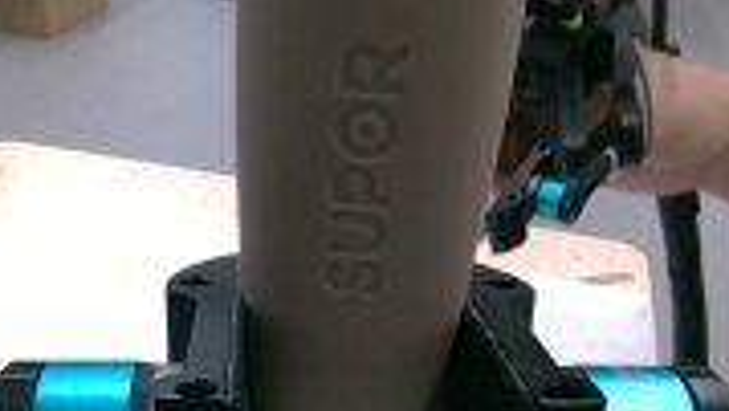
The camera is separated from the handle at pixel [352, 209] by 83 mm.
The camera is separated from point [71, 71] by 2607 mm.
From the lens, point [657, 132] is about 407 mm away.
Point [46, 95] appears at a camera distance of 2430 mm.
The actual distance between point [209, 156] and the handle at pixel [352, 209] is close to 2155 mm.
